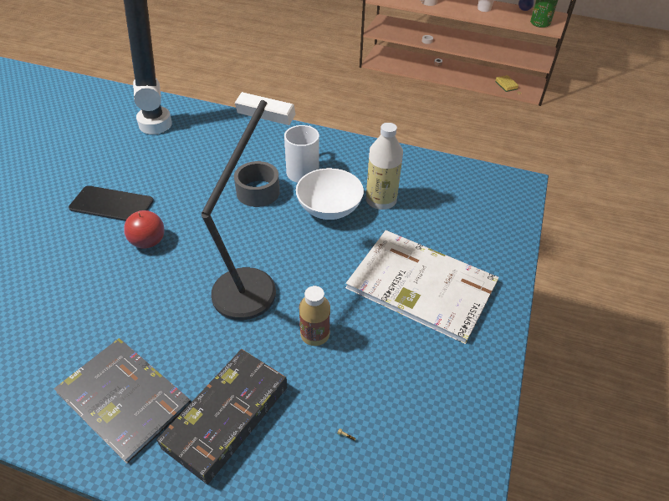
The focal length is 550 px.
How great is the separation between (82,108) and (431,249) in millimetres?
958

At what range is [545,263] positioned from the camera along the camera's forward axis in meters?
1.926

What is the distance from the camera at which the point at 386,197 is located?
1.140 meters

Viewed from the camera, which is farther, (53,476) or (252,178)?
(252,178)

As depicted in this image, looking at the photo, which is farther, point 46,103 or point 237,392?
point 46,103

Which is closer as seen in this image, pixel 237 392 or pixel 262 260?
pixel 237 392

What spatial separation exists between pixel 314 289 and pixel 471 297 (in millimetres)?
300

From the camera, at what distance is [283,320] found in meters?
0.968

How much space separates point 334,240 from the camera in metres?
1.102

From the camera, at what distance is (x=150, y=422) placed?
0.824 meters

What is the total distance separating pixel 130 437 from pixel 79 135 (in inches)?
31.99

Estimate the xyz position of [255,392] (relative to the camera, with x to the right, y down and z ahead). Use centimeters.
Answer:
(-11.9, 21.4, 83.5)

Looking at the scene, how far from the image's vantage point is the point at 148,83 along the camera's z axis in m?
1.247

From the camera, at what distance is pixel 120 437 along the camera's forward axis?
80.7 centimetres

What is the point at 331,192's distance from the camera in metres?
1.187

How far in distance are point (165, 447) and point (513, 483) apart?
3.247 feet

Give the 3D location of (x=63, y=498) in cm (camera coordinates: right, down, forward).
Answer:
(-67.1, 61.3, 137.0)
